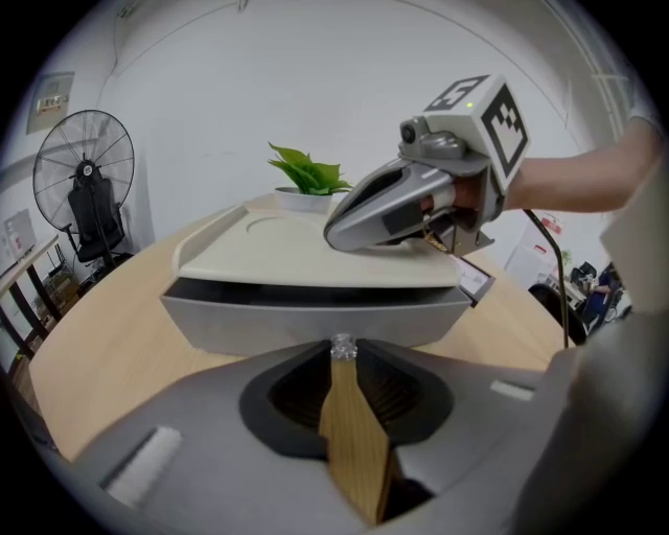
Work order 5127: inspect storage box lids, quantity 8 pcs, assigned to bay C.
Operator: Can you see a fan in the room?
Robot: Yes, there is a fan on the left side of the room.
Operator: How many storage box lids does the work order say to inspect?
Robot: The work order says to inspect 8 pcs.
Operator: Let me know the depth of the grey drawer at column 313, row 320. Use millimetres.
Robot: Approx. 102mm.
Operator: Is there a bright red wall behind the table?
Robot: No, it's white.
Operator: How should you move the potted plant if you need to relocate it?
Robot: Grip it gently by its pot rather than its leaves, and keep it upright.
